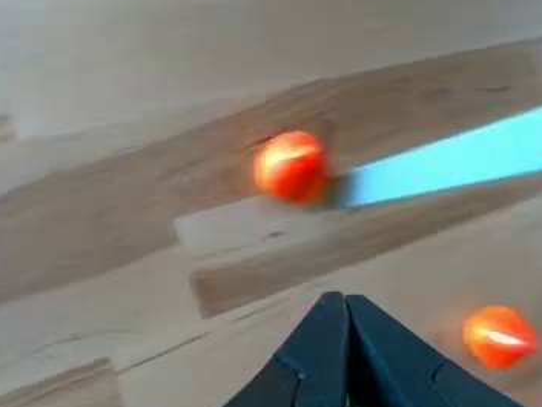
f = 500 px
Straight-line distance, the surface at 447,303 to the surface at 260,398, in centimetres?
roughly 21.2 cm
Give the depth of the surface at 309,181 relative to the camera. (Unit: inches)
roughly 7.9 in
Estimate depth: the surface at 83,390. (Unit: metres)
roughly 0.191 m
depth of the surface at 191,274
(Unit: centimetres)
roughly 20.8 cm
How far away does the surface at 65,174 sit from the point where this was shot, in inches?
roughly 7.7 in
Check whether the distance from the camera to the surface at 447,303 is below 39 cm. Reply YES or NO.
YES
